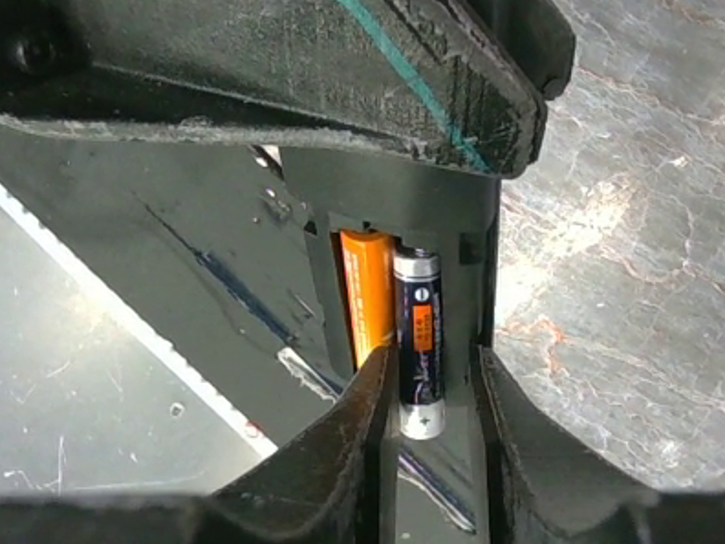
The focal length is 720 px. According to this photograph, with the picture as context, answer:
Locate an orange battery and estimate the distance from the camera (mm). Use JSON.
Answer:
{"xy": [363, 297], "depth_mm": 140}

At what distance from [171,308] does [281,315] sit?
0.195ft

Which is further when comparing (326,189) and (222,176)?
(222,176)

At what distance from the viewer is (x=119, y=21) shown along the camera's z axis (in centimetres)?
10.7

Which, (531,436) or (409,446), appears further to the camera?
(409,446)

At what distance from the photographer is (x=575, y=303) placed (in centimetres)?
28.9

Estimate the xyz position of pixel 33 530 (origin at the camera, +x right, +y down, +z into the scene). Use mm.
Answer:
(-15, 12, 36)

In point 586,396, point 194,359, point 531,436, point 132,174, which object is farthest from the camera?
point 194,359

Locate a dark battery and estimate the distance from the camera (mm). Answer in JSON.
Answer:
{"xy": [420, 343], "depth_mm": 142}

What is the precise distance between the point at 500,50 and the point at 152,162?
267 millimetres

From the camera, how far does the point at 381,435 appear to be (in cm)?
10.2

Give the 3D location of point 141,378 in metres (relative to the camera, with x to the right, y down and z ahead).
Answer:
(-0.115, 0.056, 0.391)

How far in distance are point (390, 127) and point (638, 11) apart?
0.179m

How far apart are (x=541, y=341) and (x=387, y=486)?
0.201m

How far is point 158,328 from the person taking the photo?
37.3cm

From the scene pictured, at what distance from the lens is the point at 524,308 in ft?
0.979

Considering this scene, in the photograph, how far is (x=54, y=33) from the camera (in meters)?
0.112

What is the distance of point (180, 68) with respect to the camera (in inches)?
4.30

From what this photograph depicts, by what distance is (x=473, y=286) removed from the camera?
5.20 inches
